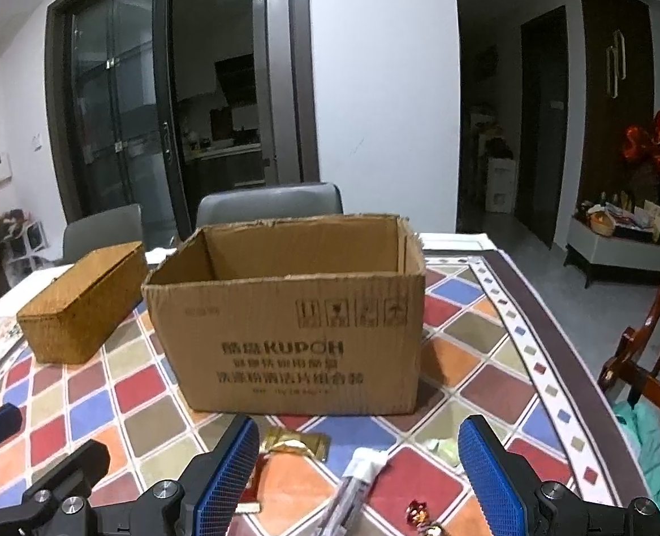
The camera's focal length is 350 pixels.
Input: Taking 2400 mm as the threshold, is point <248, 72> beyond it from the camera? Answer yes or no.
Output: Yes.
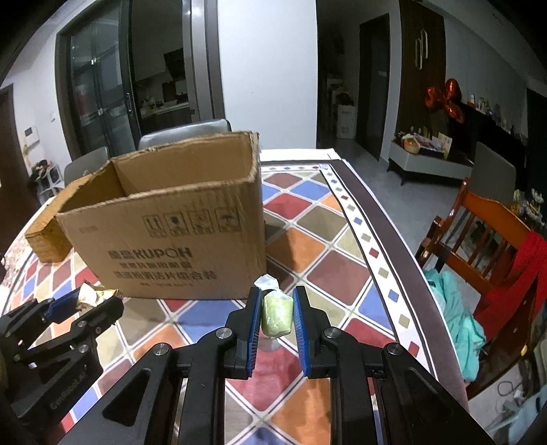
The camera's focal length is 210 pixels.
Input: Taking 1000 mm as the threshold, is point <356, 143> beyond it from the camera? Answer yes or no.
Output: Yes.
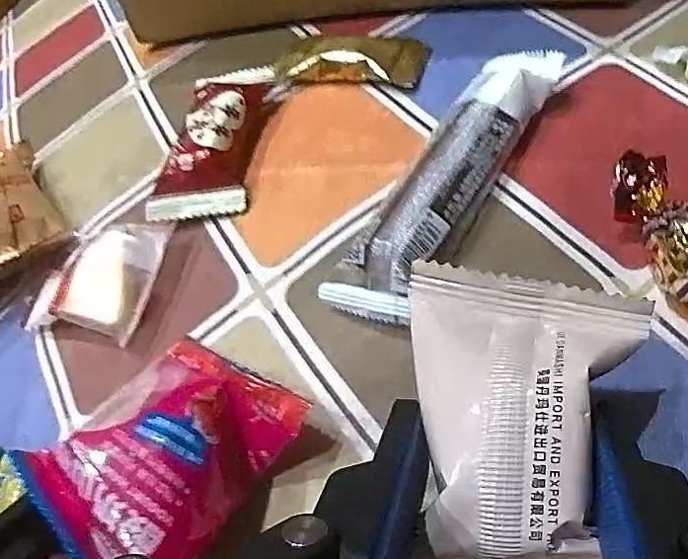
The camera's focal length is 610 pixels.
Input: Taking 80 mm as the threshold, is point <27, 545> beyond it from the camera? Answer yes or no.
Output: Yes.
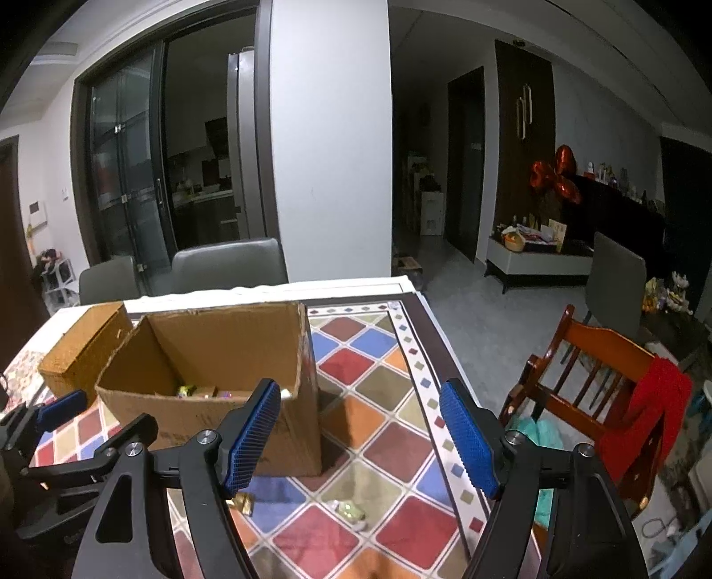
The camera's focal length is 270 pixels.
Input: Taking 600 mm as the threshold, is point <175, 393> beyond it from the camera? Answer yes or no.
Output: No.
